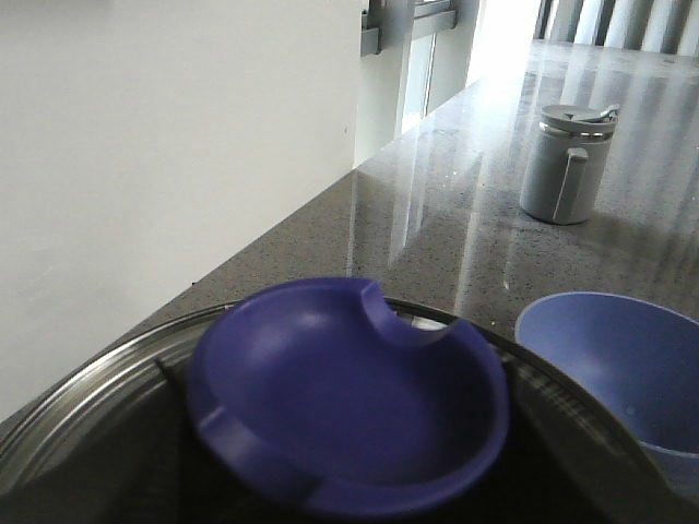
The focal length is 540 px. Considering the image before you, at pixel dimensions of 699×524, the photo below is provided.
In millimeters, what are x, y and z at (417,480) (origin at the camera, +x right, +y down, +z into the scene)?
(12, 43, 96)

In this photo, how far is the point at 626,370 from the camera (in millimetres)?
392

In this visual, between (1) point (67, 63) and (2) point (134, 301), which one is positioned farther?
(2) point (134, 301)

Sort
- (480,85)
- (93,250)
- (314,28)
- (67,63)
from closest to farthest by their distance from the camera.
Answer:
(67,63)
(93,250)
(314,28)
(480,85)

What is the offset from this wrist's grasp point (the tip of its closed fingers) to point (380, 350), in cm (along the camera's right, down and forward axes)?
(0.7, -0.8, 0.4)

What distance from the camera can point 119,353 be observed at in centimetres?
16.3

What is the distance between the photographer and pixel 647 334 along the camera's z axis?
1.275ft

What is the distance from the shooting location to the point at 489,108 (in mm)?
1103

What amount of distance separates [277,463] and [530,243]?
1.824 feet

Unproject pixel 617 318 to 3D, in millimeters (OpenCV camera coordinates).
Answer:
(195, 57, 396)

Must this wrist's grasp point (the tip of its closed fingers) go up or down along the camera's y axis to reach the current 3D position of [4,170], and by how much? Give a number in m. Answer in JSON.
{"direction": "up", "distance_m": 0.071}

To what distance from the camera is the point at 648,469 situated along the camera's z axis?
0.244 feet

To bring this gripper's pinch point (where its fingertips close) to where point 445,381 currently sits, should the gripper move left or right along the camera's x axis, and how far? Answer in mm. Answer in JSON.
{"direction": "right", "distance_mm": 20}

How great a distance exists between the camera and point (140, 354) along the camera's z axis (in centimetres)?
16.3

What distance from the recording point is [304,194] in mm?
641

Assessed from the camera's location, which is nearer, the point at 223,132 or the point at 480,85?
the point at 223,132

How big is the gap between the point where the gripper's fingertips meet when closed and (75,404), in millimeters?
85

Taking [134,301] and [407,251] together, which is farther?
[407,251]

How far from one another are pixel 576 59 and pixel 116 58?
1.677 m

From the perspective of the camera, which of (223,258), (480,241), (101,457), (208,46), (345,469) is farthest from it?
(480,241)

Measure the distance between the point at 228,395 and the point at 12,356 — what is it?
29.8cm

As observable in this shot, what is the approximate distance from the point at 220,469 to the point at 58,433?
6.3 centimetres

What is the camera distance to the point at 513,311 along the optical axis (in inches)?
19.10

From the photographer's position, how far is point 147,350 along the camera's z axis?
16.4 centimetres

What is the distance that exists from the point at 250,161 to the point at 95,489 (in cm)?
46.0

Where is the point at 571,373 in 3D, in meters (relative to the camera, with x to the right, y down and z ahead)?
(0.160, 0.097, 0.392)

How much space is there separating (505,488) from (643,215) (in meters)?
0.677
